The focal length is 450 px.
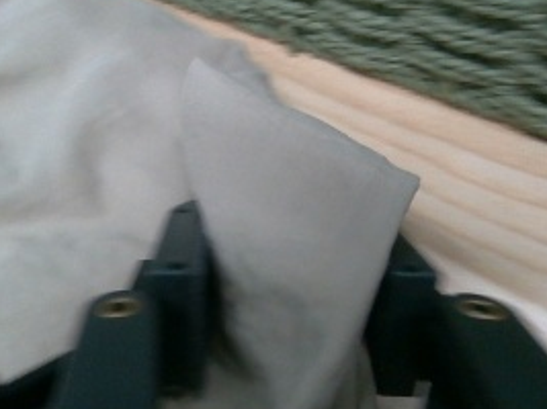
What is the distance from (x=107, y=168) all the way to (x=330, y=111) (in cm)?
6.9

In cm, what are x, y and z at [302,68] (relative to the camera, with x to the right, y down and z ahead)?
(0.9, -4.5, 15.0)

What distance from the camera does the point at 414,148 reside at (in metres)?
0.132

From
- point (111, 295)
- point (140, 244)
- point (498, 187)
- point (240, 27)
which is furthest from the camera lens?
point (240, 27)

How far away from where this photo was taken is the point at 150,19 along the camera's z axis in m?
0.161

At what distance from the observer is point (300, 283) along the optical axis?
0.272 ft

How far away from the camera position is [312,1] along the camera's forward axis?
0.136m

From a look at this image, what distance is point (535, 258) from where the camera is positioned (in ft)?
0.376

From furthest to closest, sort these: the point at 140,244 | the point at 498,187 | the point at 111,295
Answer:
the point at 498,187, the point at 140,244, the point at 111,295

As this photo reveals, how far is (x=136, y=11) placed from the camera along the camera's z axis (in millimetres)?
163

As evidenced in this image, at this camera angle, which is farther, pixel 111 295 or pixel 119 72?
pixel 119 72

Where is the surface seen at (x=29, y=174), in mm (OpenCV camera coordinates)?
(-65, -8, 114)

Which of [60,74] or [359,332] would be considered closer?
[359,332]

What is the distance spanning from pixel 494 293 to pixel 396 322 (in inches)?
1.82

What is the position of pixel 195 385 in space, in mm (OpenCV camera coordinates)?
(-14, 32, 76)

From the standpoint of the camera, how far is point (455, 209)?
122mm

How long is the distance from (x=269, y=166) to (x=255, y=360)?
40mm

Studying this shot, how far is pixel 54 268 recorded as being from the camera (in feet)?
0.306

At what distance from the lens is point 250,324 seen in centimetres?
8.3

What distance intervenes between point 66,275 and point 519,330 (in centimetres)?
8.4

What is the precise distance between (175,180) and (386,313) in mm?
59

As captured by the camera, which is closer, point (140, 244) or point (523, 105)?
point (140, 244)

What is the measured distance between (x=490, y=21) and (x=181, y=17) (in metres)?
0.106
